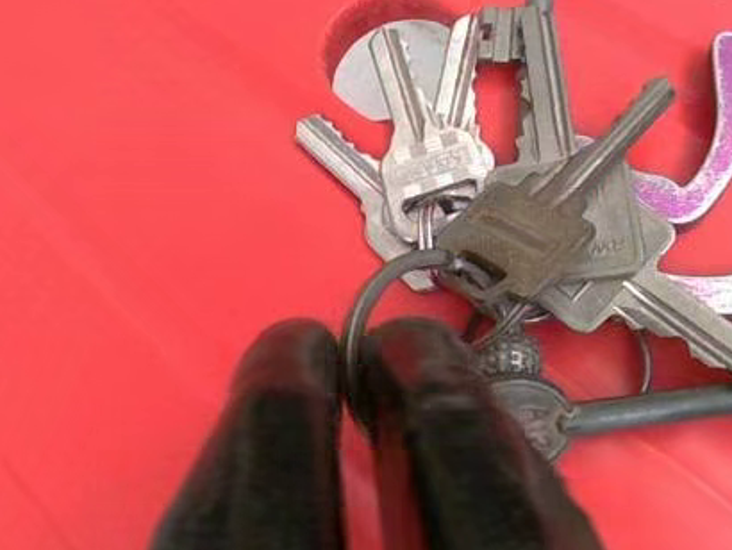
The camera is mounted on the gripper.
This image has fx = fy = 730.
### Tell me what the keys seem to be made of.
Metal

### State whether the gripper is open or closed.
The gripper is nearly closed, with its fingertips around the thick ring.

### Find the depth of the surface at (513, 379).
110 millimeters

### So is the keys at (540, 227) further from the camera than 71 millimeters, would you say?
yes

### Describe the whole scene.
A bunch of keys in various shapes lies fanned out on a bright red surface, along with a small beaded charm and a worn purple piece at the right edge. Two dark gripper fingers reach in from the bottom, with a thick ring from the bunch at their tips.

